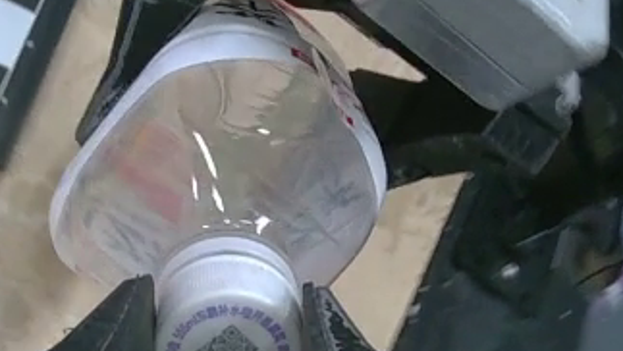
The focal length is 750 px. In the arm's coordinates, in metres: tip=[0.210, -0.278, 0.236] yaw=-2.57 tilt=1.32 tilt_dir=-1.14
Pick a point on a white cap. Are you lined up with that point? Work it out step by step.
White cap: at (226, 290)
Spot straight below the gripper: (225, 294)
Error right in the image ≈ -0.002 m
Error up in the image ≈ -0.002 m
Image right, in the arm's axes = (cos(yaw), sin(yaw)) = (cos(-2.57), sin(-2.57)) = (-0.841, -0.541)
Image up, in the arm's axes = (-sin(yaw), cos(yaw)) = (0.541, -0.841)
Move = error right × image right + error up × image up = -0.002 × (-0.841, -0.541) + (-0.002) × (0.541, -0.841) = (0.001, 0.003) m
Target = tip + move = (0.210, -0.278) + (0.001, 0.003) = (0.211, -0.275) m
Distance to move = √(0.001² + 0.003²) = 0.003 m
Lined up (within 0.02 m)? 0.003 < 0.02, so yes
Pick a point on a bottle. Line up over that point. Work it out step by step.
Bottle: at (230, 182)
Spot straight below the gripper: (225, 294)
Error right in the image ≈ 0.008 m
Error up in the image ≈ 0.031 m
Image right, in the arm's axes = (cos(yaw), sin(yaw)) = (cos(-2.57), sin(-2.57)) = (-0.841, -0.541)
Image up, in the arm's axes = (-sin(yaw), cos(yaw)) = (0.541, -0.841)
Move = error right × image right + error up × image up = 0.008 × (-0.841, -0.541) + 0.031 × (0.541, -0.841) = (0.010, -0.030) m
Target = tip + move = (0.210, -0.278) + (0.010, -0.030) = (0.220, -0.308) m
Distance to move = √(0.010² + (-0.030)²) = 0.032 m
Lined up before the move (within 0.02 m)? 0.032 ≥ 0.02, so no
